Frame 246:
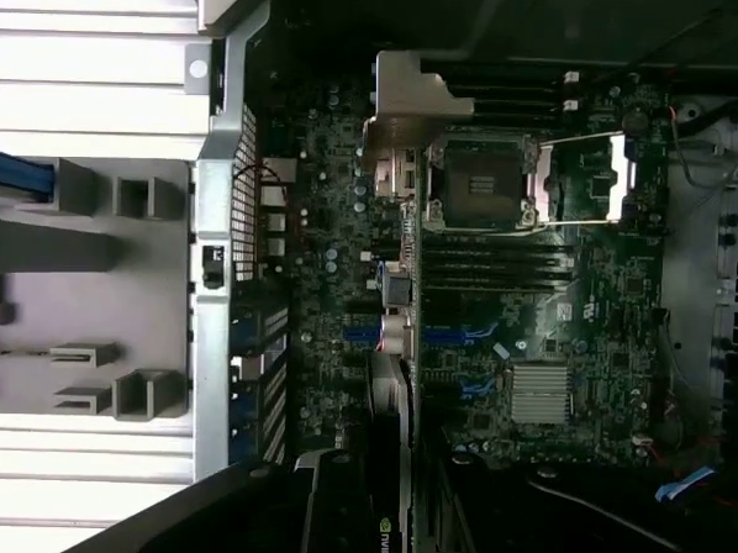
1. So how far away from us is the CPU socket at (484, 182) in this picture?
0.366 meters
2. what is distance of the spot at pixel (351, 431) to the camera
0.132 meters
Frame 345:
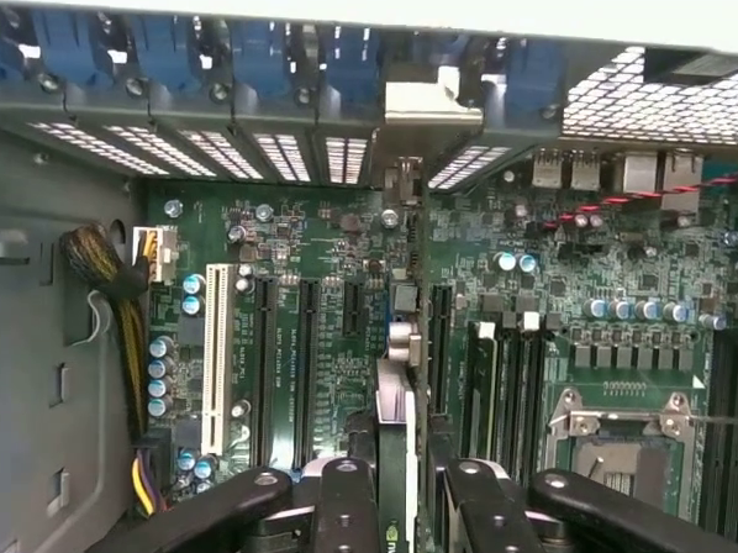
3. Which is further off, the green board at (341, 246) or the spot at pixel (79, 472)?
the green board at (341, 246)
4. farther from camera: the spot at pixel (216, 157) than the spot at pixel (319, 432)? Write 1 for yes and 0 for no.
0
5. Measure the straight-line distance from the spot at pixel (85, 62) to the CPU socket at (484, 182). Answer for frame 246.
0.330 meters
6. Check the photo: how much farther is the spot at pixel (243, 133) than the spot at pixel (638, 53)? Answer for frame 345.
0.023 meters
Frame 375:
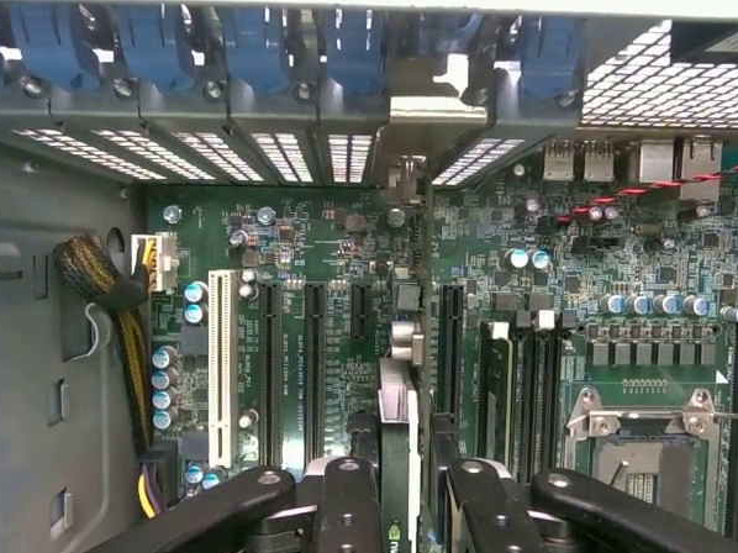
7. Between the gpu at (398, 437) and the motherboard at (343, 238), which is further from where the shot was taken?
the motherboard
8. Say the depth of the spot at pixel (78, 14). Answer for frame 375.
0.096 meters
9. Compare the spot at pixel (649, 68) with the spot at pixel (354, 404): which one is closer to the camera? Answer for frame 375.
the spot at pixel (649, 68)
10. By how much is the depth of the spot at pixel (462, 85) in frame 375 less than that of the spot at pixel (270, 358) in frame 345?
0.113 meters
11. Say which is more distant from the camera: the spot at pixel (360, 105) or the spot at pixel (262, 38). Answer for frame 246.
the spot at pixel (360, 105)
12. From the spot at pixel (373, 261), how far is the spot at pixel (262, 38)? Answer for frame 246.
0.166 meters
